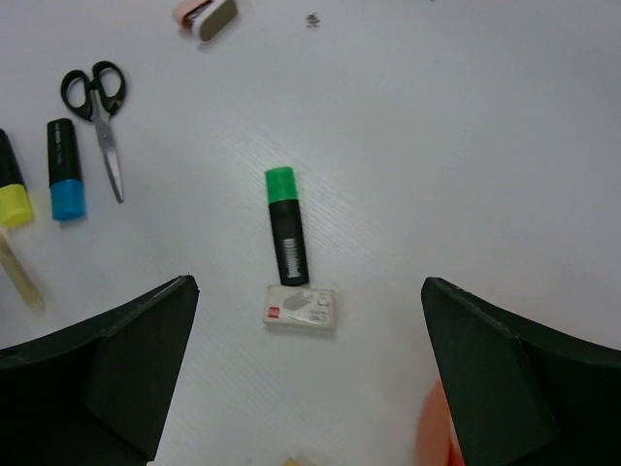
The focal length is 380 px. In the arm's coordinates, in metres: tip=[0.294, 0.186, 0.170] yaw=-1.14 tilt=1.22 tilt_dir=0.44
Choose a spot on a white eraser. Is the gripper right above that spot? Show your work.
White eraser: pixel (294, 306)
Where the gripper would land: (315, 330)
Gap right in the image ≈ -0.016 m
Gap up in the image ≈ 0.018 m
Image right, in the arm's axes = (cos(yaw), sin(yaw)) = (cos(-1.14), sin(-1.14)) = (0.418, -0.909)
Image up, in the arm's axes = (-sin(yaw), cos(yaw)) = (0.909, 0.418)
Move = gap right × image right + gap up × image up = -0.016 × (0.418, -0.909) + 0.018 × (0.909, 0.418) = (0.010, 0.022) m
Target = tip + move = (0.294, 0.186) + (0.010, 0.022) = (0.304, 0.208) m
Length of the move = √(0.010² + 0.022²) = 0.024 m
Lined up (within 0.02 m)? 0.024 ≥ 0.02, so no
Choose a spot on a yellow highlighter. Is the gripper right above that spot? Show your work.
Yellow highlighter: pixel (16, 211)
Where the gripper would land: (315, 330)
Gap right in the image ≈ -0.263 m
Gap up in the image ≈ 0.101 m
Image right, in the arm's axes = (cos(yaw), sin(yaw)) = (cos(-1.14), sin(-1.14)) = (0.418, -0.909)
Image up, in the arm's axes = (-sin(yaw), cos(yaw)) = (0.909, 0.418)
Move = gap right × image right + gap up × image up = -0.263 × (0.418, -0.909) + 0.101 × (0.909, 0.418) = (-0.018, 0.281) m
Target = tip + move = (0.294, 0.186) + (-0.018, 0.281) = (0.276, 0.467) m
Length of the move = √((-0.018)² + 0.281²) = 0.282 m
Lined up (within 0.02 m)? 0.282 ≥ 0.02, so no
